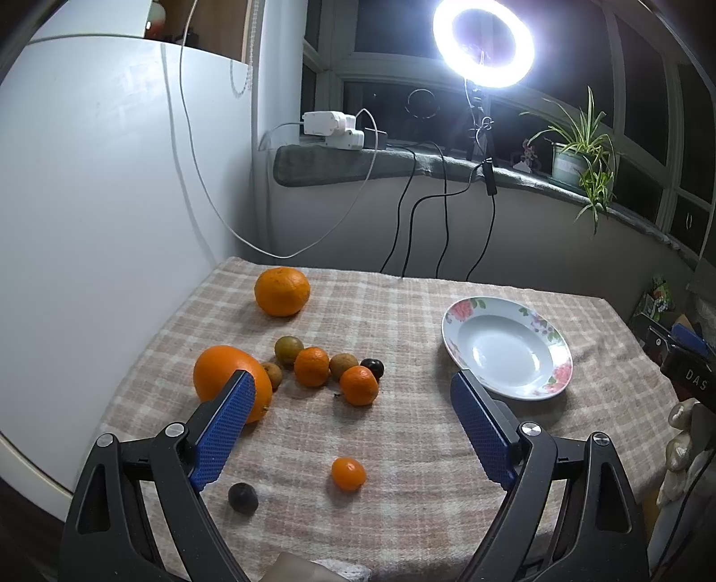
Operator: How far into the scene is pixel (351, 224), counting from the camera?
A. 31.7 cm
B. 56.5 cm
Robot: B
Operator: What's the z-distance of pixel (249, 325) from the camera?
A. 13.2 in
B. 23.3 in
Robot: A
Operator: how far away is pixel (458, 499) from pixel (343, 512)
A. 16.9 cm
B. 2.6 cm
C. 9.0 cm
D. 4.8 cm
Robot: C
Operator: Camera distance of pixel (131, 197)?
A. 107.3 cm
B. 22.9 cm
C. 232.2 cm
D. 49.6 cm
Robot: B
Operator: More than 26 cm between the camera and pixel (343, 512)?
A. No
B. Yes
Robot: A
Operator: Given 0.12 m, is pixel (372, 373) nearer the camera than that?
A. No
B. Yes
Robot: A
